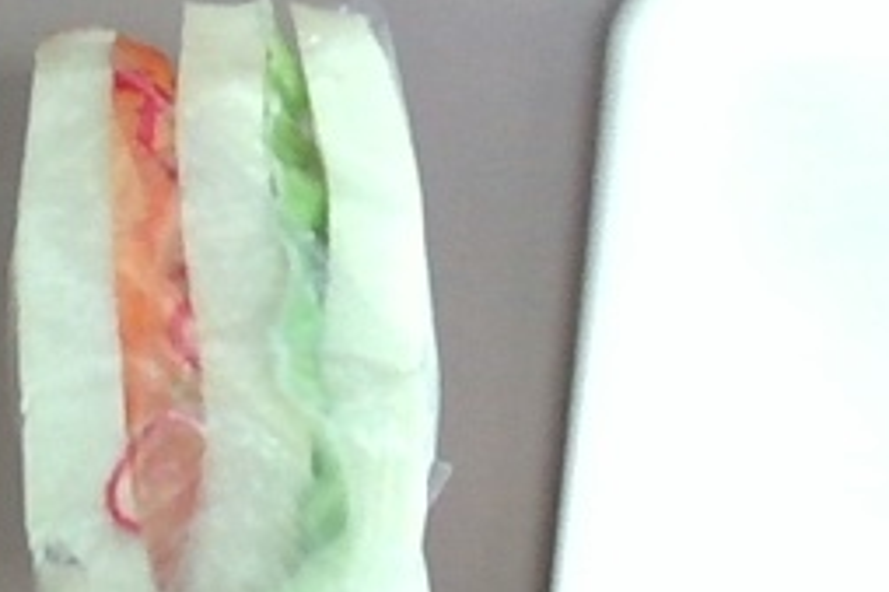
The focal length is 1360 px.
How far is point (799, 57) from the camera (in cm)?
42.4
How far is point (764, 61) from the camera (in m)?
0.424
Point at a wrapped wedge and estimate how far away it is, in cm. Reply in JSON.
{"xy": [225, 380], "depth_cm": 13.0}
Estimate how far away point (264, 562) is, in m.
0.125
